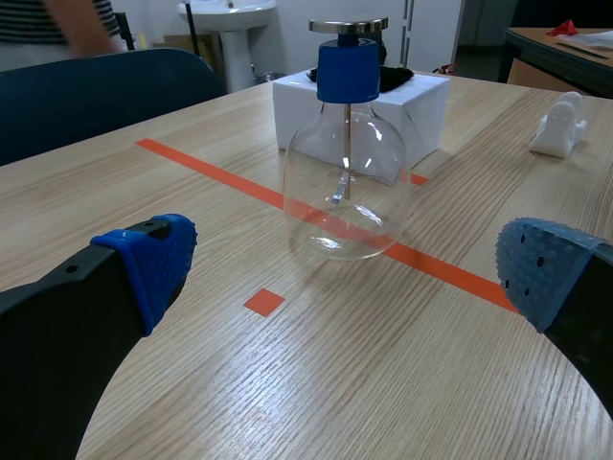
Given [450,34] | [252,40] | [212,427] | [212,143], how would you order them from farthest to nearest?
[252,40]
[450,34]
[212,143]
[212,427]

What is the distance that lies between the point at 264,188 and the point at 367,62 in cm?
17.5

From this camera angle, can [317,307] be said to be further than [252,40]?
No

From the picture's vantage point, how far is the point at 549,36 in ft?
3.97

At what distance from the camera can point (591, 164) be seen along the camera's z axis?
40.8 centimetres

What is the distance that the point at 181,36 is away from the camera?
224.3 cm

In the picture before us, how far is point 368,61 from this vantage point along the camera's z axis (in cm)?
23.6

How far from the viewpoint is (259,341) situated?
22.7cm

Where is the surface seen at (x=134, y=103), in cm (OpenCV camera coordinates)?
(-27.8, -21.1, 59.3)

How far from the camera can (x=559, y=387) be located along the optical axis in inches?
7.74

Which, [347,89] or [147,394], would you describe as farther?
[347,89]

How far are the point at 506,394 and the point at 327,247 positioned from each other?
13.8 centimetres

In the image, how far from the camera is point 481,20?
345.1 centimetres

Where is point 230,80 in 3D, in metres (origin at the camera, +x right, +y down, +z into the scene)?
(-0.487, -0.956, 2.300)

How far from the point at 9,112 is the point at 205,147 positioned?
27.6 cm

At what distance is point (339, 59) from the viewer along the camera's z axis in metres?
0.23

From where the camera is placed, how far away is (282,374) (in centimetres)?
20.8

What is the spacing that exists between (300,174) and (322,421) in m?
0.15

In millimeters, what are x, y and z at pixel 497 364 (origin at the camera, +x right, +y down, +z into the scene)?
(105, 72, 209)

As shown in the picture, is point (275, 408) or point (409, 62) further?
point (409, 62)

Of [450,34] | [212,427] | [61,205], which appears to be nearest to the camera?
[212,427]

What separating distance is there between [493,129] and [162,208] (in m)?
0.42

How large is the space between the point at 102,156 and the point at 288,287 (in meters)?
0.33
